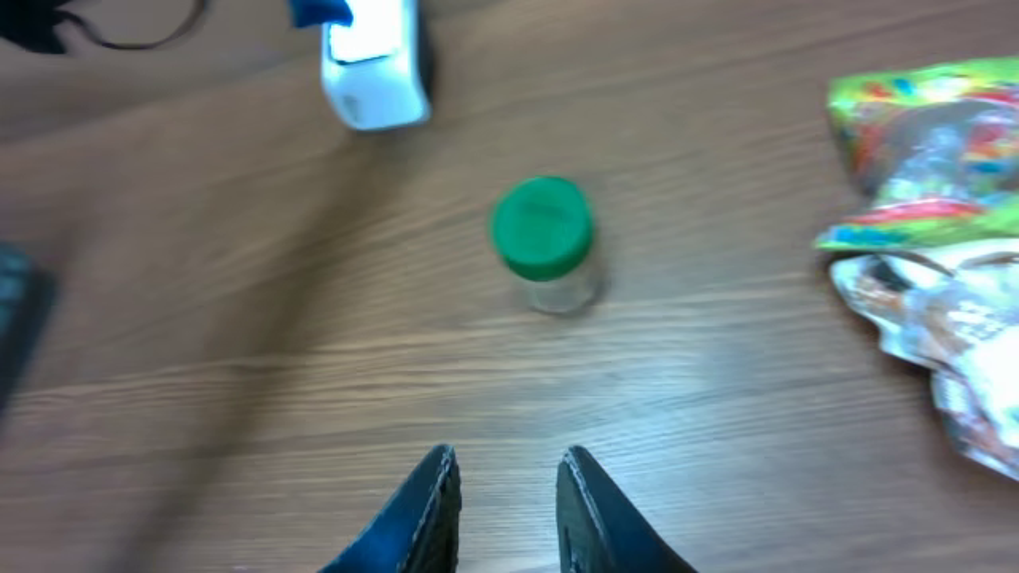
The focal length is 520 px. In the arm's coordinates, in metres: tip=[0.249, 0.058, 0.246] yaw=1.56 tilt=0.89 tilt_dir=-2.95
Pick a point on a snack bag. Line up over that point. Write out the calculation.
Snack bag: at (925, 121)
Spot straight below the gripper: (609, 511)
Gap right in the image ≈ 0.208 m
Gap up in the image ≈ 0.208 m
Image right, in the arm's axes = (cos(yaw), sin(yaw)) = (cos(1.56), sin(1.56)) = (0.011, 1.000)
Image up, in the arm's axes = (-sin(yaw), cos(yaw)) = (-1.000, 0.011)
Move = gap right × image right + gap up × image up = 0.208 × (0.011, 1.000) + 0.208 × (-1.000, 0.011) = (-0.206, 0.210) m
Goal = tip + move = (0.249, 0.058) + (-0.206, 0.210) = (0.043, 0.268) m
Length of the move = √((-0.206)² + 0.210²) = 0.294 m
Lined up to begin with (within 0.02 m)? 0.294 ≥ 0.02, so no
